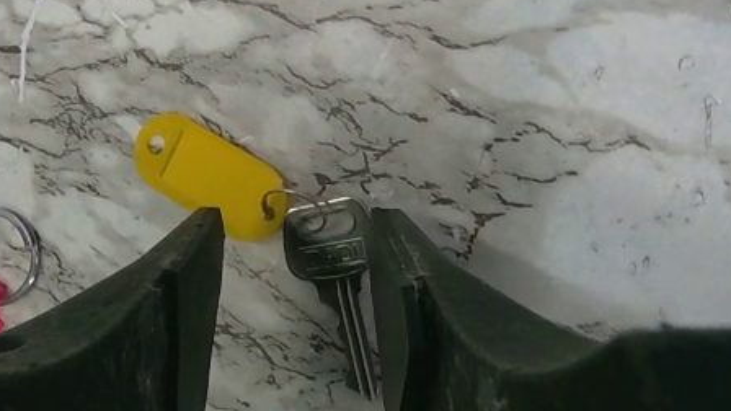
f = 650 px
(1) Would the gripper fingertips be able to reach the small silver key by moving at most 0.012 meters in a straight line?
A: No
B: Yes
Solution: A: No
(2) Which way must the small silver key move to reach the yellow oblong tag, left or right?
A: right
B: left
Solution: B: left
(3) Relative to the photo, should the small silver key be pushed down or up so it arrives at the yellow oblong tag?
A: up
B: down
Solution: A: up
